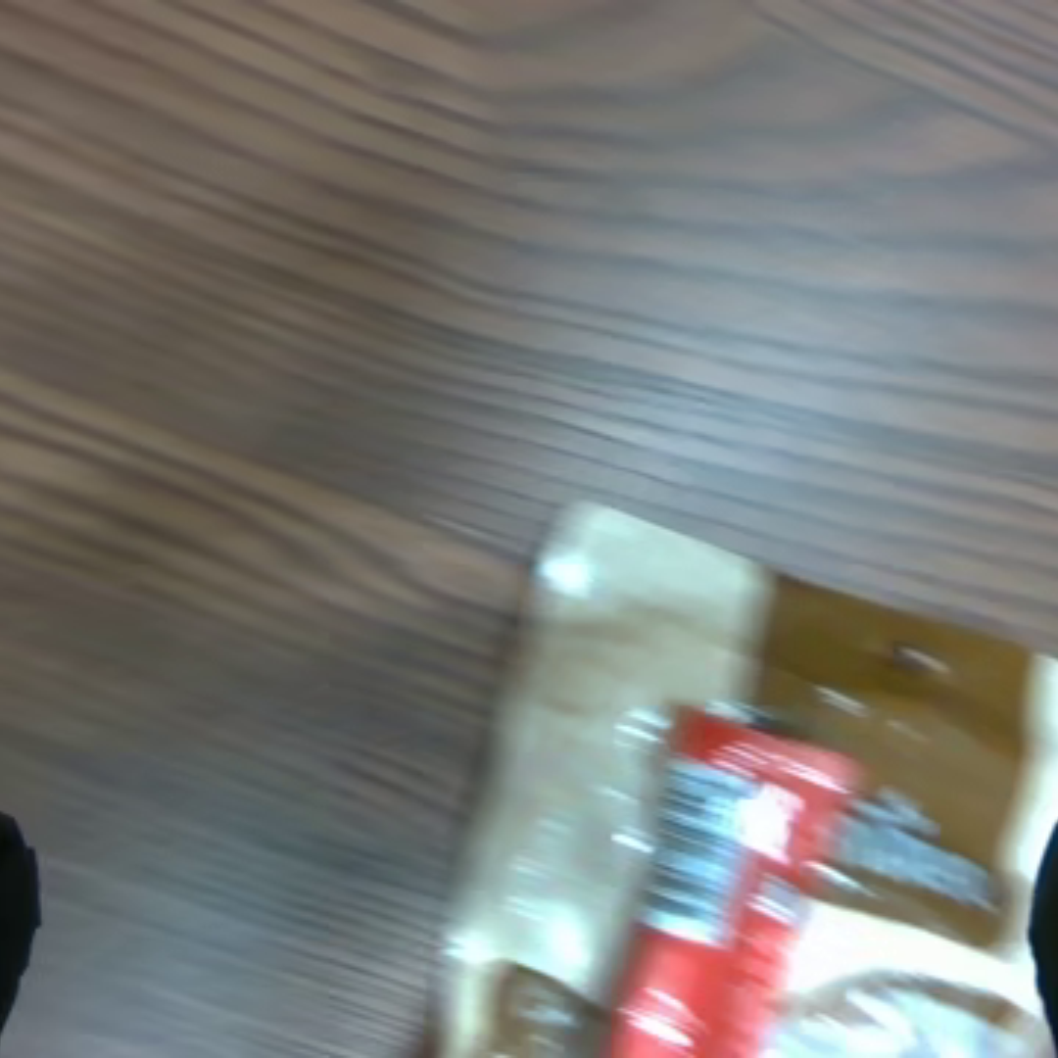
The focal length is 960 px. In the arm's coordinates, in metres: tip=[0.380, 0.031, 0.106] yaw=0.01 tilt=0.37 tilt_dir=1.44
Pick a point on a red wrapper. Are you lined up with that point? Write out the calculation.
Red wrapper: pixel (756, 792)
Going straight down, the gripper lands at: (487, 640)
Offset right in the image ≈ 0.050 m
Offset up in the image ≈ -0.022 m
Image right, in the arm's axes = (cos(yaw), sin(yaw)) = (cos(0.01), sin(0.01)) = (1.000, 0.010)
Image up, in the arm's axes = (-sin(yaw), cos(yaw)) = (-0.010, 1.000)
Move = offset right × image right + offset up × image up = 0.050 × (1.000, 0.010) + (-0.022) × (-0.010, 1.000) = (0.050, -0.021) m
Target = tip + move = (0.380, 0.031) + (0.050, -0.021) = (0.430, 0.010) m
Length of the move = √(0.050² + (-0.021)²) = 0.054 m
Lined up (within 0.02 m)? 0.054 ≥ 0.02, so no
